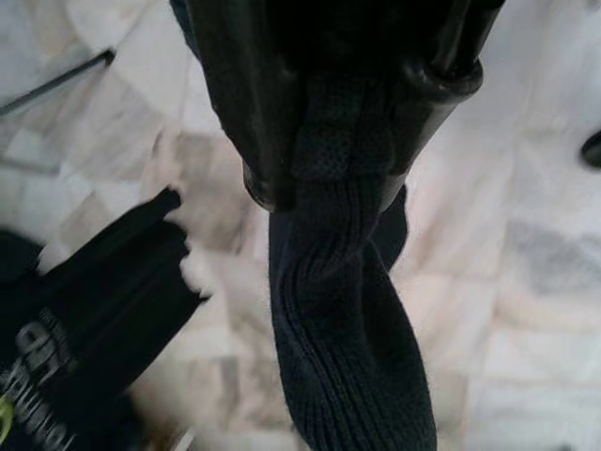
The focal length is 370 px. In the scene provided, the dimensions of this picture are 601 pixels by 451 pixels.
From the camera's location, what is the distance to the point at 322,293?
0.212ft

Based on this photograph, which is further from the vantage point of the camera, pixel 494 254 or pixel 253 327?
pixel 253 327

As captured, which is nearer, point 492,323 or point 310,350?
point 310,350

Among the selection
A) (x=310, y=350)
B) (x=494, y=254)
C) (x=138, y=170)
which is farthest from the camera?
(x=138, y=170)

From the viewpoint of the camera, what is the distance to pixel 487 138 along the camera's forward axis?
26.74 inches

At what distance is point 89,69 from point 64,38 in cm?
9.5

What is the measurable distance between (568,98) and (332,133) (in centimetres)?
74.1

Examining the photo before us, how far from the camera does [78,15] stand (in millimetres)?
844

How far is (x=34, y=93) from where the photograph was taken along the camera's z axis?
0.756 meters

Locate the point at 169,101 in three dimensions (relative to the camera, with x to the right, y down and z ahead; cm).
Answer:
(-29.8, -29.7, 85.0)

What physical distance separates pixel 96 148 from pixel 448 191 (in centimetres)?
85.4

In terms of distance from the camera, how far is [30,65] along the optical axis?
36.42 inches

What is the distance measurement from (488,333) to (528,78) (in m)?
0.522

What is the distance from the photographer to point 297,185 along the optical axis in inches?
2.59

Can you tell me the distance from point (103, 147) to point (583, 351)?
120.9cm

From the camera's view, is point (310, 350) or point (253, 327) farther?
point (253, 327)

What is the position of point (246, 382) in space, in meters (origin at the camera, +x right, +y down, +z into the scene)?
(-0.158, 0.445, 1.094)

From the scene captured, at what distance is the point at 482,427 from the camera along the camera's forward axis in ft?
3.020

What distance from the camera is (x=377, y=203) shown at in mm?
63

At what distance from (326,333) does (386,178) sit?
2.8cm

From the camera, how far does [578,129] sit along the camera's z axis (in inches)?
24.73

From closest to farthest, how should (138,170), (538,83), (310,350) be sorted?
(310,350), (538,83), (138,170)

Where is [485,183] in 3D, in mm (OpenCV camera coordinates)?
(357, -92, 720)
